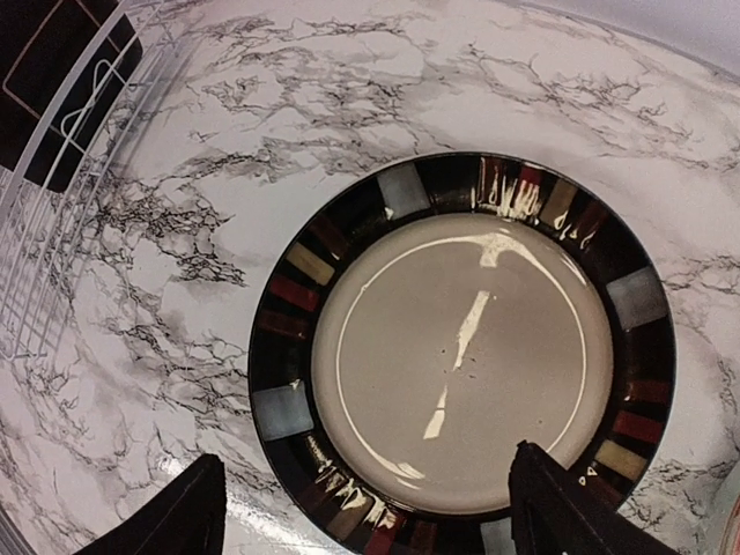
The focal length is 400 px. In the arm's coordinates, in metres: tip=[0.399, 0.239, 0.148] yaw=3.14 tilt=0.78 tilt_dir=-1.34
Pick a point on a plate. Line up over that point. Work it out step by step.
Plate: at (466, 309)
Spot straight below the gripper: (408, 434)
Offset right in the image ≈ 0.033 m
Offset up in the image ≈ 0.063 m
Image right, in the arm's axes = (cos(yaw), sin(yaw)) = (cos(3.14), sin(3.14)) = (-1.000, 0.002)
Image up, in the arm's axes = (-sin(yaw), cos(yaw)) = (-0.002, -1.000)
Move = offset right * image right + offset up * image up = 0.033 * (-1.000, 0.002) + 0.063 * (-0.002, -1.000) = (-0.033, -0.063) m
Target = tip + move = (0.399, 0.239) + (-0.033, -0.063) = (0.366, 0.176) m
Length of the move = sqrt((-0.033)^2 + (-0.063)^2) = 0.071 m
Already lined up (within 0.02 m)? 0.071 >= 0.02, so no
